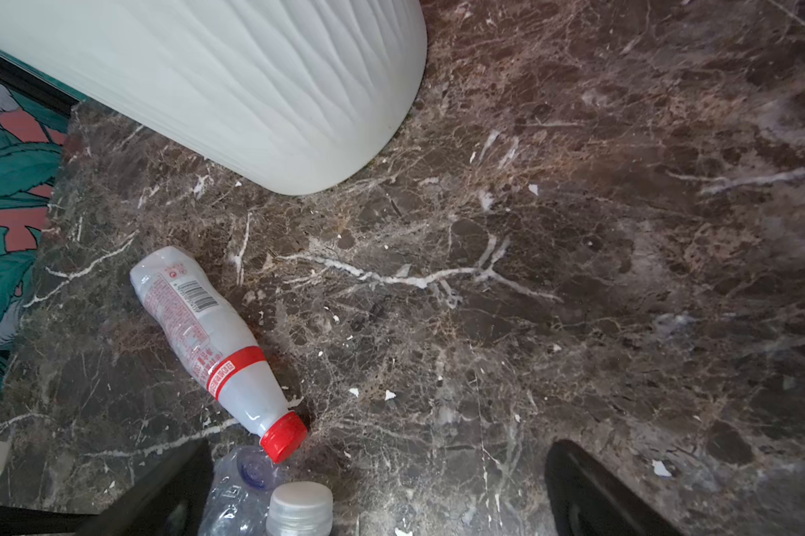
The cream ribbed bin @ column 238, row 69 sits 18 cm from the gripper's fingertips.
